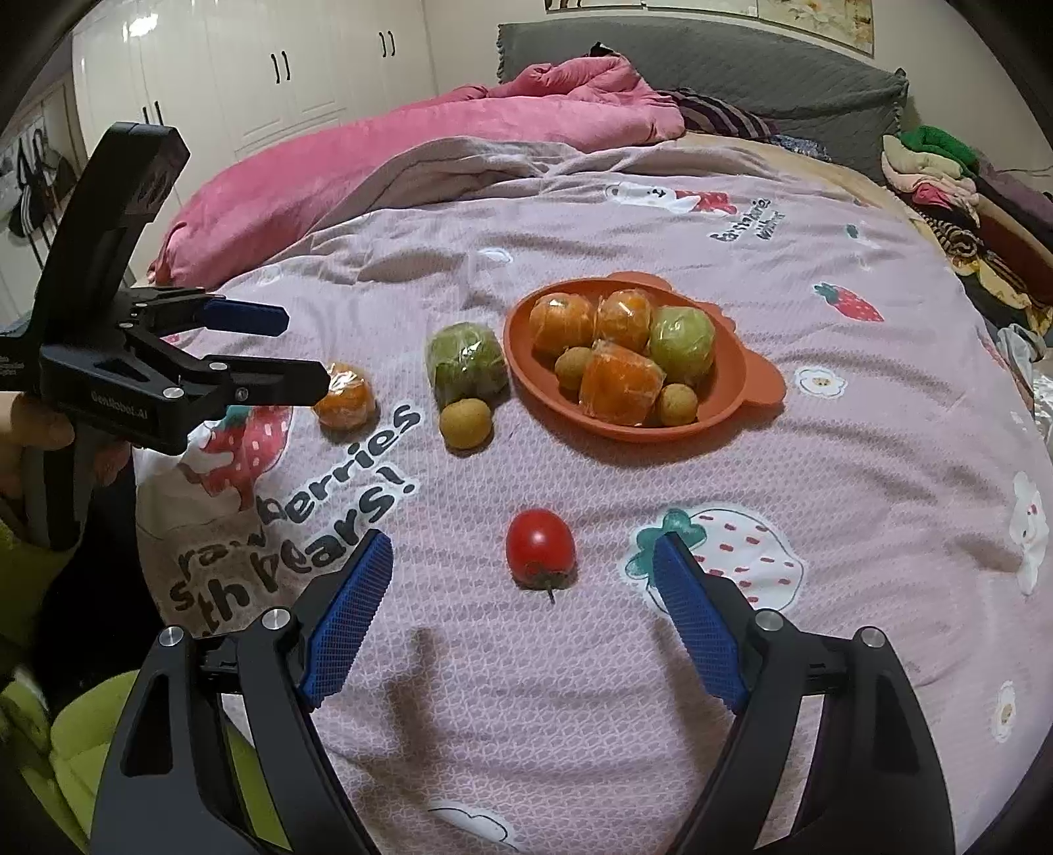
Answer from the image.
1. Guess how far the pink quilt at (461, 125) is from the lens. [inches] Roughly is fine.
That's 19 in.
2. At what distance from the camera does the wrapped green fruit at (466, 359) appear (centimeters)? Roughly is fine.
Roughly 20 cm.
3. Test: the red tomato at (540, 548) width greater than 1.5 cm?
Yes.
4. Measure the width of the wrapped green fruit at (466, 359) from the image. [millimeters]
40 mm, roughly.
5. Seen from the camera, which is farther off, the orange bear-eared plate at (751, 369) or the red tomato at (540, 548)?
The orange bear-eared plate is more distant.
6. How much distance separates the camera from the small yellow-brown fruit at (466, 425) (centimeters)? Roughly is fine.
I'd estimate 20 cm.
